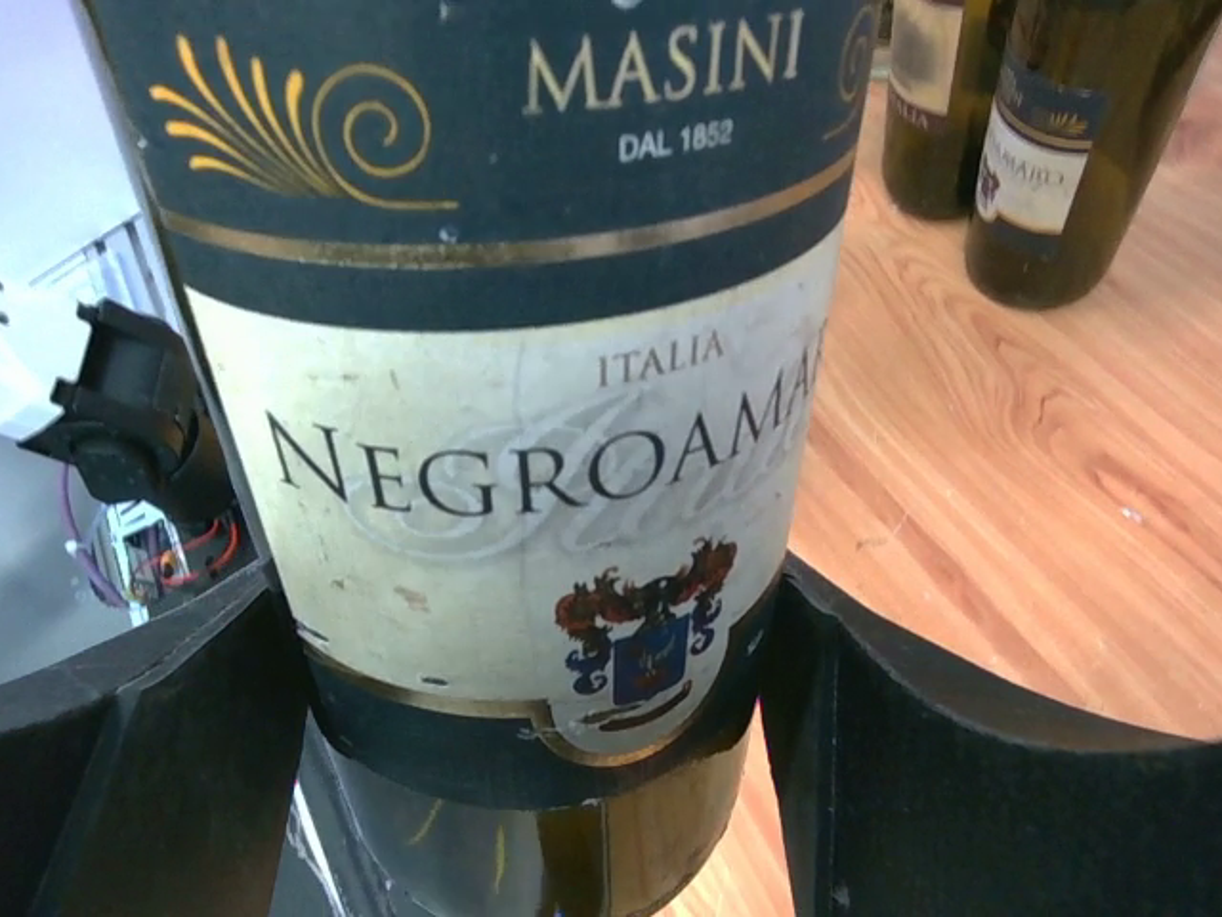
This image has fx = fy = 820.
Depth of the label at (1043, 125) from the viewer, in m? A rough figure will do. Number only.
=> 0.35
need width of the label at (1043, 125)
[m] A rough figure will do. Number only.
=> 0.05
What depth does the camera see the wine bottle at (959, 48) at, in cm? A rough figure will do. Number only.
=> 38
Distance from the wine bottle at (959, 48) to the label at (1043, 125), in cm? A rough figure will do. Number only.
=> 6
